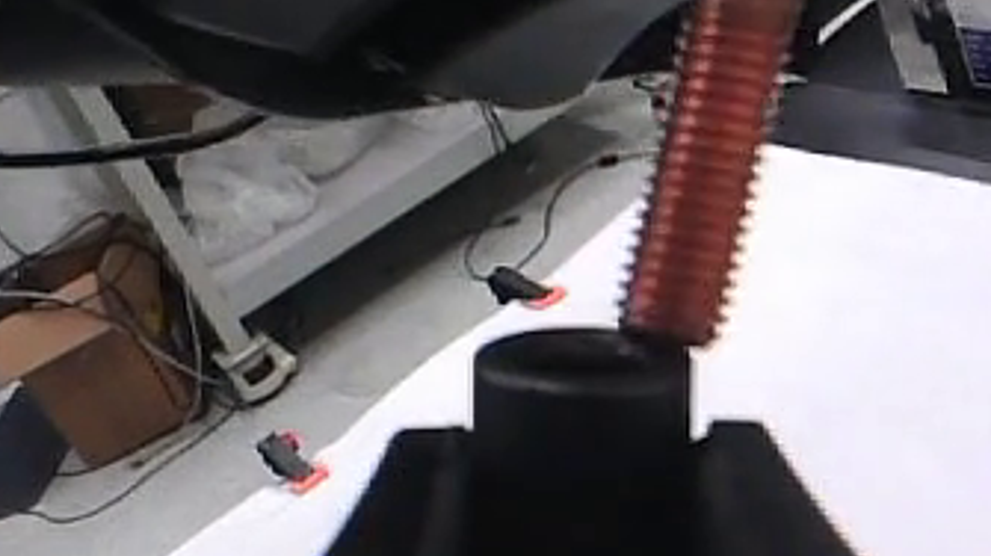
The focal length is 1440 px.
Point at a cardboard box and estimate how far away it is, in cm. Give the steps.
Location: (69, 347)
Endpoints: (0, 380), (163, 337)
Span in pixels = √((163 − 0)² + (380 − 337)²) = 169 px
Physical span ≈ 33.5 cm
Distance = focal length × physical span / span in pixels = 1440 × 33.5 / 169 = 285.4 cm
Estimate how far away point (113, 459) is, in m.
3.046
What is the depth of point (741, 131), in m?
0.120
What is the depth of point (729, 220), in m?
0.119
